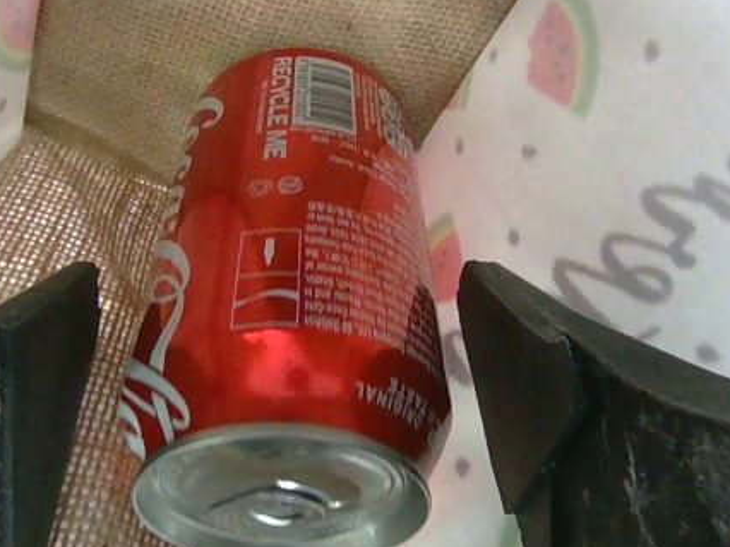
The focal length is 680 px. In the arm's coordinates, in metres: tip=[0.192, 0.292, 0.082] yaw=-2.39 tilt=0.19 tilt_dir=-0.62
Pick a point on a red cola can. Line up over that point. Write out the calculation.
Red cola can: at (283, 408)
Where the gripper would land: (280, 271)
Gap right in the picture ≈ 0.003 m
Gap up in the picture ≈ 0.011 m, ignoring height (the point only appears below the landing spot because of the viewpoint)
Picture right, in the arm's axes = (cos(yaw), sin(yaw)) = (cos(-2.39), sin(-2.39)) = (-0.731, -0.683)
Picture up, in the arm's axes = (-sin(yaw), cos(yaw)) = (0.683, -0.731)
Move = gap right × picture right + gap up × picture up = 0.003 × (-0.731, -0.683) + 0.011 × (0.683, -0.731) = (0.005, -0.010) m
New position = tip + move = (0.192, 0.292) + (0.005, -0.010) = (0.197, 0.282) m
Distance to move = √(0.005² + (-0.010)²) = 0.011 m
Lined up before the move (within 0.02 m)? 0.011 < 0.02, so yes
